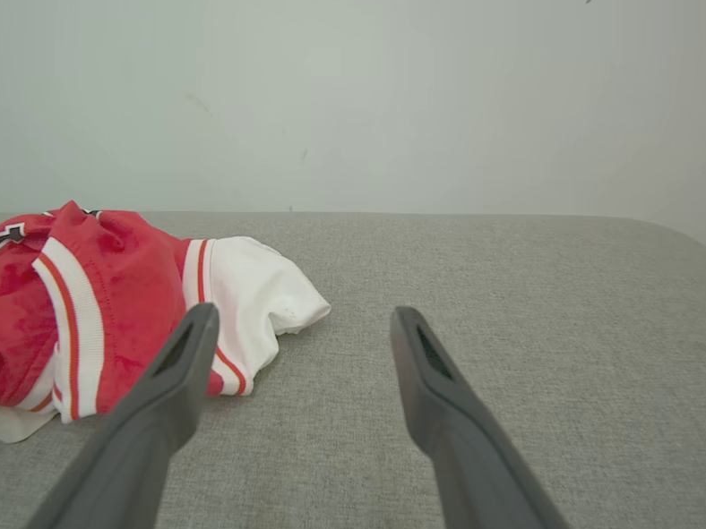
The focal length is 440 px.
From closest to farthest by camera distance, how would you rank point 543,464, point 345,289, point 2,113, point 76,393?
point 76,393
point 543,464
point 345,289
point 2,113

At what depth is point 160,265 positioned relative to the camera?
0.226 meters

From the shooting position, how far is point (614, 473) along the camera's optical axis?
20.6 cm

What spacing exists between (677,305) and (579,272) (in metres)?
0.065

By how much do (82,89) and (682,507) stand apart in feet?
2.672

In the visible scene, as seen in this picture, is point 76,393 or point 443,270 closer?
point 76,393

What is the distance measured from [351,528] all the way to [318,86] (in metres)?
0.592

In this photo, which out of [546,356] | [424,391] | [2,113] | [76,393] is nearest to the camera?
[424,391]

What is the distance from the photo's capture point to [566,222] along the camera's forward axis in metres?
0.455

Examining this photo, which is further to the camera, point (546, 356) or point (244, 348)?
point (546, 356)

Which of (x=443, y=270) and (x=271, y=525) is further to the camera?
(x=443, y=270)

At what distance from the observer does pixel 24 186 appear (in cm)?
73.6

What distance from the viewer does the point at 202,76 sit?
2.075ft

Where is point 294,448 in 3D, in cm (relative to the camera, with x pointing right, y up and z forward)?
(-2.7, -8.5, 20.3)

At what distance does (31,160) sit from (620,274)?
866 mm

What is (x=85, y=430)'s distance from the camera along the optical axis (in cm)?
20.4

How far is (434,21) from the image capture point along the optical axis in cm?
59.3

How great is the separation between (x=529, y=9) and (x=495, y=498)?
668 mm

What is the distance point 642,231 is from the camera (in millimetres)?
463

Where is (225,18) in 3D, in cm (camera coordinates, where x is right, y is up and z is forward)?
(-17.9, 34.7, 59.3)

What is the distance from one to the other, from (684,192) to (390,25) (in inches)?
20.41

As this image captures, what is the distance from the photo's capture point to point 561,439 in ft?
0.718

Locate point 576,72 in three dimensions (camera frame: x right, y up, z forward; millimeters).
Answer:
(306, 265, 622)
